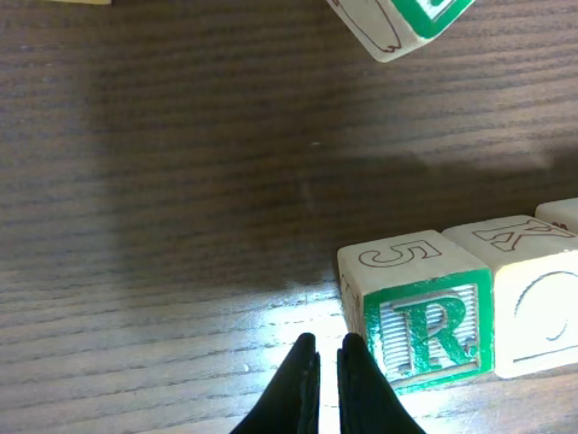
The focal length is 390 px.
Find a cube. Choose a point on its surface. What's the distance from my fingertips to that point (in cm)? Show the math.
Where the fingertips would meet: at (320, 356), depth ≈ 9.5 cm
Cube: at (552, 267), depth ≈ 8.7 cm
Ahead = object depth − fingertip depth = 8.7 − 9.5 = -0.8 cm
Right of the fingertips ≈ 5.2 cm
Down from the fingertips ≈ -2.3 cm
Distance = √(ahead² + right² + down²) = √((-0.8)² + 5.2² + (-2.3)²) = 5.7 cm
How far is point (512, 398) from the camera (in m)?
0.133
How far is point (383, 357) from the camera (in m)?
0.086
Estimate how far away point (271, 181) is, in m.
0.104
